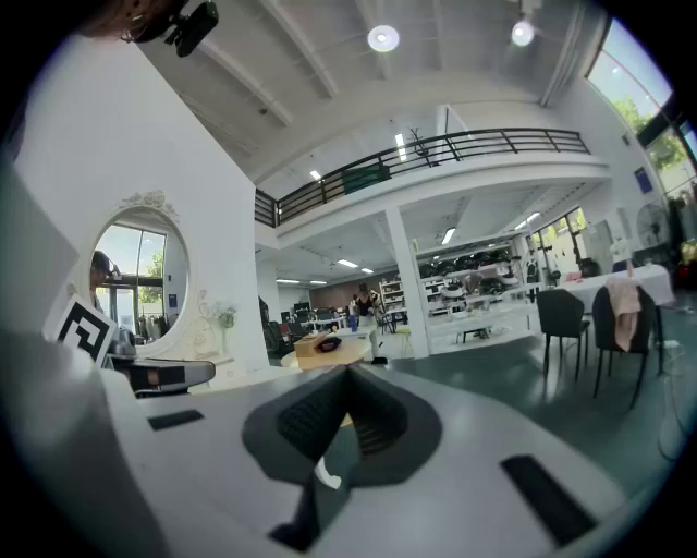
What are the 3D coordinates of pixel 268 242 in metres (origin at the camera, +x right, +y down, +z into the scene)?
(-1.660, -0.799, 3.088)

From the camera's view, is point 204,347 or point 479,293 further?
point 479,293

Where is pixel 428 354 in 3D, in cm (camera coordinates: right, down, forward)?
(113.2, 105.3, 212.5)

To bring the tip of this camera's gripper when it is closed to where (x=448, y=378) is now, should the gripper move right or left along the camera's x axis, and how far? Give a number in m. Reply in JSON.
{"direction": "right", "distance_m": 1.079}

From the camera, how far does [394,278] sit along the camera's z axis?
225.21 inches

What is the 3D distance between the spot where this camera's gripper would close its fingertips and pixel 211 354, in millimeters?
853

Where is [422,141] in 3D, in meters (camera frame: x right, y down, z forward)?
(1.376, -2.695, 2.422)

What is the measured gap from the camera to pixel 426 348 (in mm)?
2127

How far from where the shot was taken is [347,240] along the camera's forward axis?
13.142 ft

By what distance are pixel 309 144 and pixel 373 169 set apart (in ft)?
6.623

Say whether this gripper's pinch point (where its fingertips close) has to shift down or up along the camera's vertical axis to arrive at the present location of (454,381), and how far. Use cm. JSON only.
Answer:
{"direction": "down", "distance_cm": 99.1}

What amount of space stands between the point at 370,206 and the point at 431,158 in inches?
64.78

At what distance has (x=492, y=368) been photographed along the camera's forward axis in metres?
1.338

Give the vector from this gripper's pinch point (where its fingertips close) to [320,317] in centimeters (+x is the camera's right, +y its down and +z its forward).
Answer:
(-103.3, 122.0, 557.6)

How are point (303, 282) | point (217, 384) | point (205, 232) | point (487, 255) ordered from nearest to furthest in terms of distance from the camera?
point (217, 384) → point (205, 232) → point (487, 255) → point (303, 282)

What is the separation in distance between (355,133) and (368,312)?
4.184 meters

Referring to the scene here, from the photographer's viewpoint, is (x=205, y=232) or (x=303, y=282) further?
(x=303, y=282)

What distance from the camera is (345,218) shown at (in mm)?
2743

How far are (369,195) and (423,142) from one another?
1.658 meters

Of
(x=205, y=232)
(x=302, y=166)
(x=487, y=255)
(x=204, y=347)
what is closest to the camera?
(x=204, y=347)

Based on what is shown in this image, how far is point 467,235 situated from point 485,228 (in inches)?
20.56

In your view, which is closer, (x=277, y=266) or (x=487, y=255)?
(x=487, y=255)

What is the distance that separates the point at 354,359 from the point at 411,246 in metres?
2.025

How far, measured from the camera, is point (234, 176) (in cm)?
91.3

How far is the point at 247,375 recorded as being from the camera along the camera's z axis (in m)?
0.614

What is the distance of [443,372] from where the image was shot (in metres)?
1.654

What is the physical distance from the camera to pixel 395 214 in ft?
7.795
